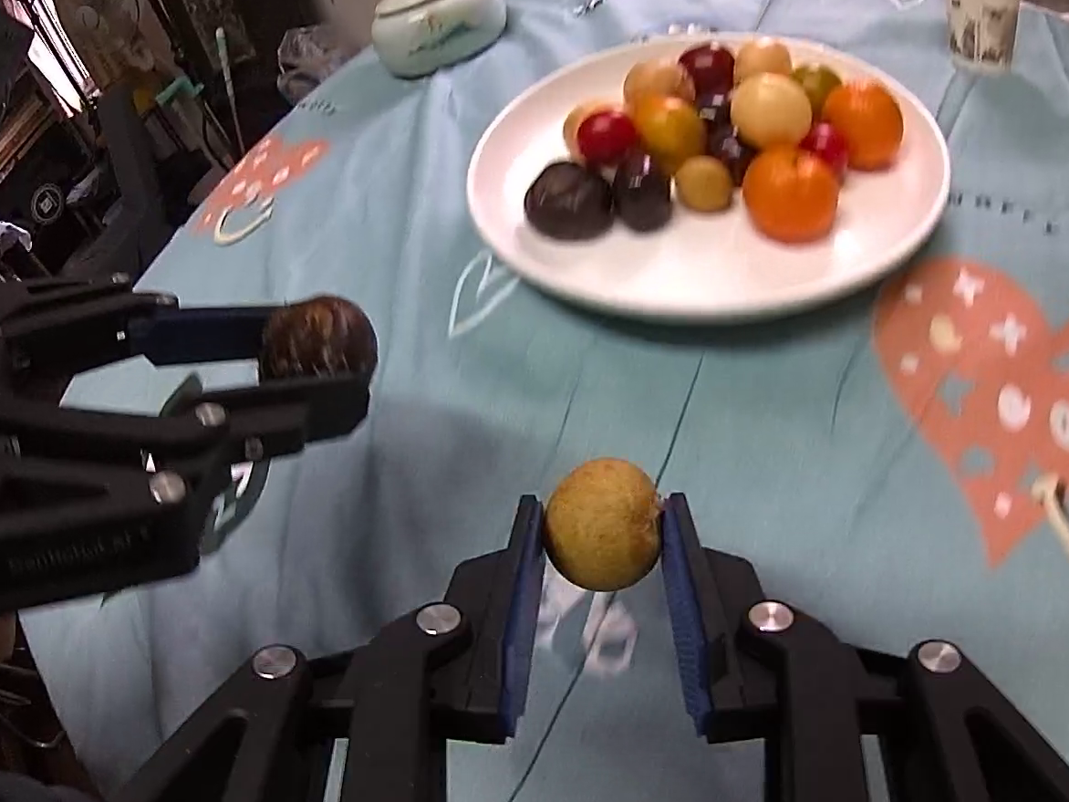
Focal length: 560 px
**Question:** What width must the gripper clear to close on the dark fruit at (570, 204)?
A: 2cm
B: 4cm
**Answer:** B

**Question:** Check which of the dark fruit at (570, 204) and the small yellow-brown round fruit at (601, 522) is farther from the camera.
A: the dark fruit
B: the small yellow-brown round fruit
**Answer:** A

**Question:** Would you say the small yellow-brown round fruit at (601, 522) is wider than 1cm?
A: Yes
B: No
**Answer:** A

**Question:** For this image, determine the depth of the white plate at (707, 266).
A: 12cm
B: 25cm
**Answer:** B

